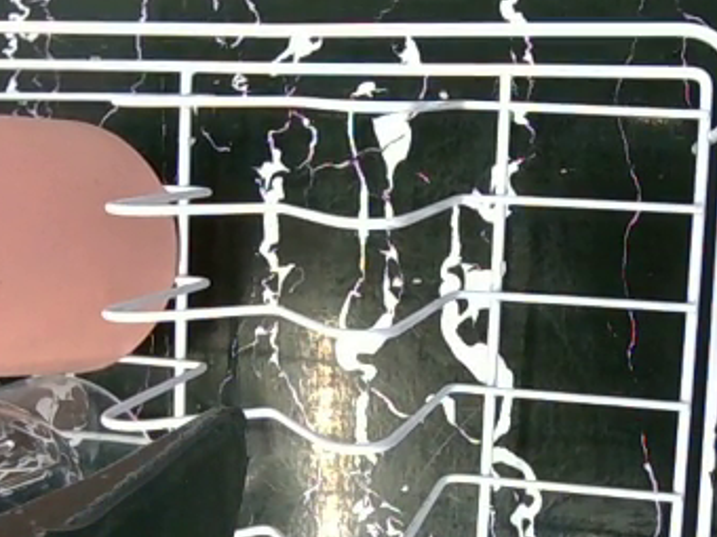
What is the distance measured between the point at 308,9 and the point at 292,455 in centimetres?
16.2

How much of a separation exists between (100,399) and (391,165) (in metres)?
0.138

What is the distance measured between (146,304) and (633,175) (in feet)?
0.544

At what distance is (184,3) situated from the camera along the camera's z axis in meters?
0.324

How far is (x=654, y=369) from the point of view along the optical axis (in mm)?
266

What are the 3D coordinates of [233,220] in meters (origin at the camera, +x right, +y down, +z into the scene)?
(-0.045, -0.017, 0.316)

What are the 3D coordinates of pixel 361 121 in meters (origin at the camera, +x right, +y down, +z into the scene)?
(0.002, -0.052, 0.302)

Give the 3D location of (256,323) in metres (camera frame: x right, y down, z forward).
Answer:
(-0.037, 0.020, 0.312)

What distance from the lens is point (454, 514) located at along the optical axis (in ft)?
0.941

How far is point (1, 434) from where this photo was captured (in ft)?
0.875

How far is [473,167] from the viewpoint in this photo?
0.288 meters

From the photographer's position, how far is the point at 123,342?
0.283 meters

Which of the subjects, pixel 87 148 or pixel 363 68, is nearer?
pixel 87 148

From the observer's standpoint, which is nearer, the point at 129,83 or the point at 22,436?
the point at 22,436

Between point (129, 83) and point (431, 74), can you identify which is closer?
point (431, 74)

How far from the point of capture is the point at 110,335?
0.901ft

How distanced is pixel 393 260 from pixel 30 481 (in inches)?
5.30

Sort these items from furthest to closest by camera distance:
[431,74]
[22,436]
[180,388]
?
[180,388] → [431,74] → [22,436]

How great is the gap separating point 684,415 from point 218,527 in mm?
180

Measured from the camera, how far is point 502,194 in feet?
0.933

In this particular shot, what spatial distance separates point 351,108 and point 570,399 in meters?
0.129

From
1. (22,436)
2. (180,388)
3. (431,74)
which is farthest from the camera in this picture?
(180,388)

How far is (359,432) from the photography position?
0.980 feet
